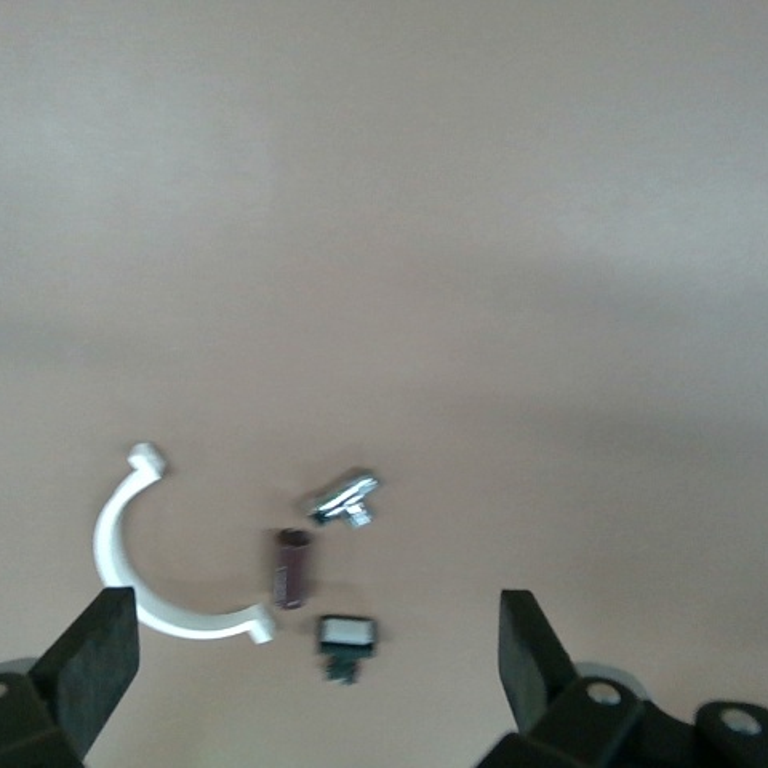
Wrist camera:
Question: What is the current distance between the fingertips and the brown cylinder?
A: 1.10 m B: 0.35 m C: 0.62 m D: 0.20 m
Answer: B

